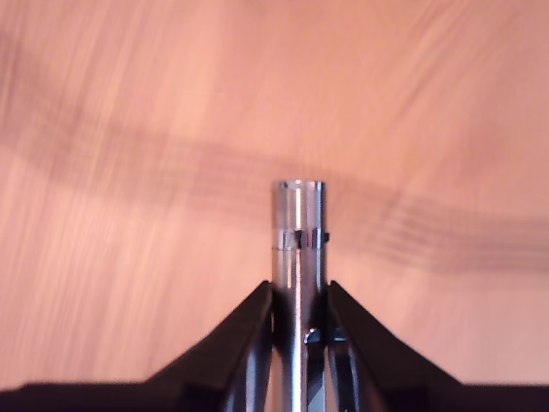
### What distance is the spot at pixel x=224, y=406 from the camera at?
76 millimeters

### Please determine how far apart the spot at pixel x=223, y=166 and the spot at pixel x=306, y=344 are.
129 millimeters

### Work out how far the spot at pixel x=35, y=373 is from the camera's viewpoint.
188 millimeters

